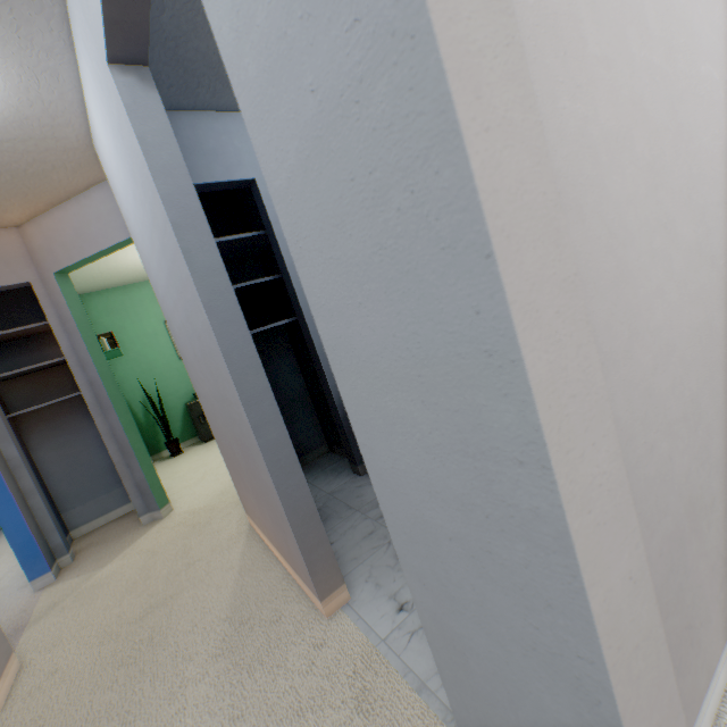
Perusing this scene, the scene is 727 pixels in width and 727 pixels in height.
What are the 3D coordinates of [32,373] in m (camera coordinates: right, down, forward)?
(-2.86, 0.08, 3.14)

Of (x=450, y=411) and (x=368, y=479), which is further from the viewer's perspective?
(x=368, y=479)

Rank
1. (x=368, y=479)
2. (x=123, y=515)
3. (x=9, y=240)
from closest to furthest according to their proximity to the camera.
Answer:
(x=368, y=479)
(x=9, y=240)
(x=123, y=515)

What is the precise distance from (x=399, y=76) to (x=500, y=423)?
1.08 ft

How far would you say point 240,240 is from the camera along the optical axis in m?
2.42

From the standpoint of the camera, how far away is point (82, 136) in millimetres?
2016

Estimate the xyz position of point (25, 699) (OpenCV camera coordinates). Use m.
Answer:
(-1.46, 1.45, 1.57)

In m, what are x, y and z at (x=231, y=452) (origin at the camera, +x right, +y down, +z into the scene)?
(-0.73, 0.49, 2.01)

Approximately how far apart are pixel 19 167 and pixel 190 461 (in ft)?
11.2

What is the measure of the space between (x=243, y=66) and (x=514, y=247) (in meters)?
0.48

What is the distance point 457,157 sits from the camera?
299 mm

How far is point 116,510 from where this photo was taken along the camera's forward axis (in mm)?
3424

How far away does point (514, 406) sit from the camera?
1.12 ft

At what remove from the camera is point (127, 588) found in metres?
2.16

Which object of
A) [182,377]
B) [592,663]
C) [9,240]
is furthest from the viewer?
[182,377]

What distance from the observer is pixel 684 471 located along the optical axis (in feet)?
2.63

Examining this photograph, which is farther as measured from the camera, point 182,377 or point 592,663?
point 182,377

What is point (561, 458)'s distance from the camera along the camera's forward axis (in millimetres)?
339

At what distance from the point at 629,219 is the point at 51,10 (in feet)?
6.71

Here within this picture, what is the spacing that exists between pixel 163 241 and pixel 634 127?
153 centimetres

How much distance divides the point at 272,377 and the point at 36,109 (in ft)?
6.63

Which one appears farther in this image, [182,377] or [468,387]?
[182,377]

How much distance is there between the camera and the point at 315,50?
0.39 metres
